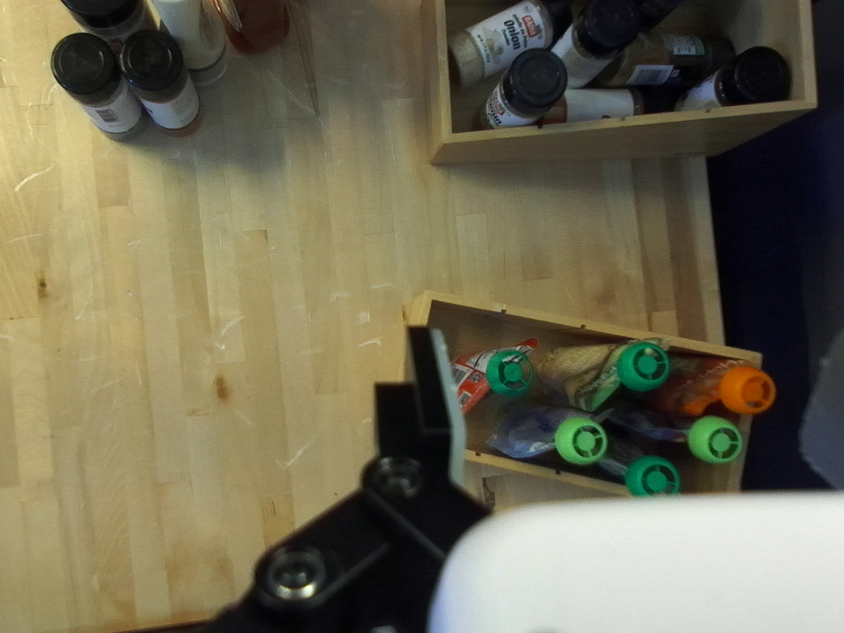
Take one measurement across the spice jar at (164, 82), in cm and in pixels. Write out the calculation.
Real size ≈ 4.1 cm
Edges: (135, 93), (188, 74)
Size in the image = √((188 − 135)² + (93 − 74)²) = 56 px
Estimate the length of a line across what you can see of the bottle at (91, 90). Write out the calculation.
Real size ≈ 3.8 cm
Edges: (74, 100), (121, 75)
Size in the image = √((121 − 74)² + (100 − 75)²) = 53 px
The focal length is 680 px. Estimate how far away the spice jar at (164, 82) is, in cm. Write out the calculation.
Depth = focal length × real size ÷ size in the image = 680 × 4.1 ÷ 56 = 49.8 cm
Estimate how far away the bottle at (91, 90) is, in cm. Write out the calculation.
Depth = focal length × real size ÷ size in the image = 680 × 3.8 ÷ 53 = 48.8 cm
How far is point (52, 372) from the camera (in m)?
0.58
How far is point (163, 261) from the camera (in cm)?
58.8
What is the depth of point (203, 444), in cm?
58.7
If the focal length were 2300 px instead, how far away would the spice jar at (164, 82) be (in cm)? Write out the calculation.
Depth = focal length × real size ÷ size in the image = 2300 × 4.1 ÷ 56 = 168.4 cm
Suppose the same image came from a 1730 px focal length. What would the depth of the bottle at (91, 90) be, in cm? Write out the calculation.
Depth = focal length × real size ÷ size in the image = 1730 × 3.8 ÷ 53 = 124.0 cm
